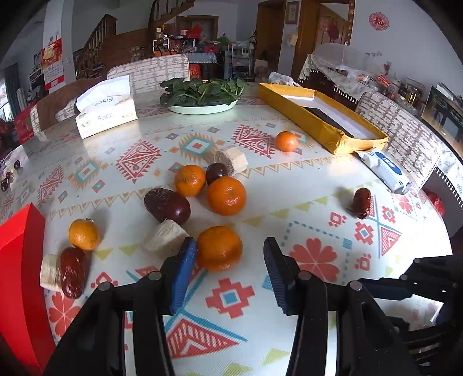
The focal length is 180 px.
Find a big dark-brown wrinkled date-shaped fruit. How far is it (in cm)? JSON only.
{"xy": [362, 197], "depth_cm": 17.2}
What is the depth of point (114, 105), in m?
0.276
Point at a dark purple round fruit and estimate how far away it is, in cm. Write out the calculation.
Location: (216, 170)
Edges: (206, 177), (225, 166)
Span in the image = sqrt((225 - 206)^2 + (177 - 166)^2) = 22 px
Physical span: about 2.3 cm
Depth = focal length * physical span / span in the image = 180 * 2.3 / 22 = 18.8 cm
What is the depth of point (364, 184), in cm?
22.8
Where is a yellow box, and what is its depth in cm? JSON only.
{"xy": [332, 137], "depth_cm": 26.2}
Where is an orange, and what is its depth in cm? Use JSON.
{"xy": [219, 247], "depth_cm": 12.2}
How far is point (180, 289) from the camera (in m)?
0.078
